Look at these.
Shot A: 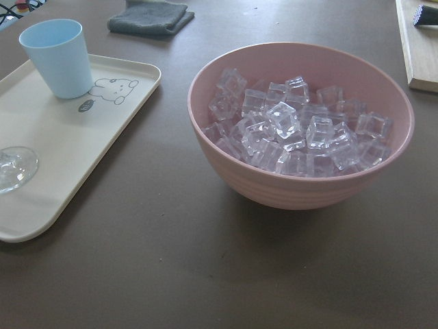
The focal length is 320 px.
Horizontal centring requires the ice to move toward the left.
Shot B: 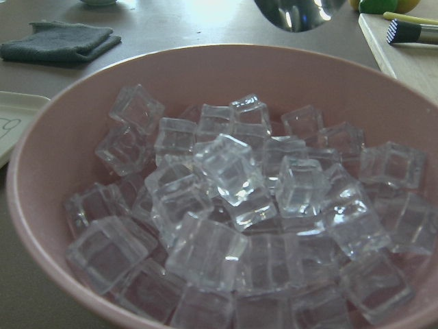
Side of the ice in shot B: right.
